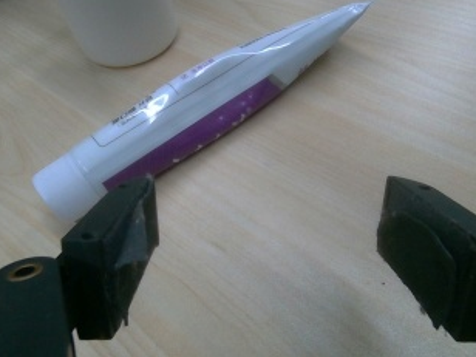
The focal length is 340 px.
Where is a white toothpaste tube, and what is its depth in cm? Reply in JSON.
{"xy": [209, 99], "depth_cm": 16.5}
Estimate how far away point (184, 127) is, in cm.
16.0
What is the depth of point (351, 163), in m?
0.161
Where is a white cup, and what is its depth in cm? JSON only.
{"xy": [121, 19], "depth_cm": 19.8}
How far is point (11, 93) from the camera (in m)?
0.225
